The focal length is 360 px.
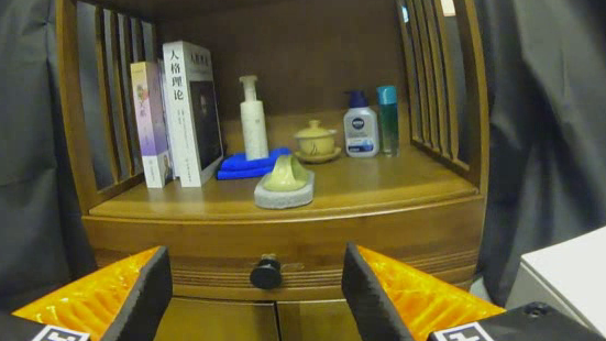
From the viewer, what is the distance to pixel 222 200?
0.49 meters

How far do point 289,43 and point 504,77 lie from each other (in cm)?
81.2

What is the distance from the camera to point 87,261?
3.114ft

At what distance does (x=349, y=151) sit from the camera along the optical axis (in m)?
0.66

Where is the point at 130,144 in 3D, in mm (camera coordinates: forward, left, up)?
(570, 296, 43)

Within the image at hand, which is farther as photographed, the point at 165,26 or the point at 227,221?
the point at 165,26

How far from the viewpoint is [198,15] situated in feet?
2.25

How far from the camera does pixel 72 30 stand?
1.297 feet

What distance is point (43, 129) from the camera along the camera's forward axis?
83.5cm

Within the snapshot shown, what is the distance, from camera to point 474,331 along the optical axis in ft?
0.25

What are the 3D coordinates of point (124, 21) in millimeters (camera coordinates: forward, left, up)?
(558, 332, 311)

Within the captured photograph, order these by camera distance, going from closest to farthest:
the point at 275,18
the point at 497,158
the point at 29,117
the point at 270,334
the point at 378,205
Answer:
the point at 378,205
the point at 270,334
the point at 275,18
the point at 29,117
the point at 497,158

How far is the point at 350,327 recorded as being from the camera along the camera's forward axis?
450 millimetres

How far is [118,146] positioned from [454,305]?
23.48 inches

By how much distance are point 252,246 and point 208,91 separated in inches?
14.19

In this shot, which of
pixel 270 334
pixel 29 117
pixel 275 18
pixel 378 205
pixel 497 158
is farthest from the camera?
pixel 497 158

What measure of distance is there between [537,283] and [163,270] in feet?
1.44

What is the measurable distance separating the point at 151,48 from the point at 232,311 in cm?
61.2

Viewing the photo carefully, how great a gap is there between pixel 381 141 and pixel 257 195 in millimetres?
311

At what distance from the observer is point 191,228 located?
42.8 cm

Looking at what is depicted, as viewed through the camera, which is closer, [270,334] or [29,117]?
[270,334]

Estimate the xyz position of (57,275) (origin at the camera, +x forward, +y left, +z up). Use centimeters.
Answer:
(87.7, 72.1, -41.1)

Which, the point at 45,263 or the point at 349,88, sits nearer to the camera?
the point at 349,88
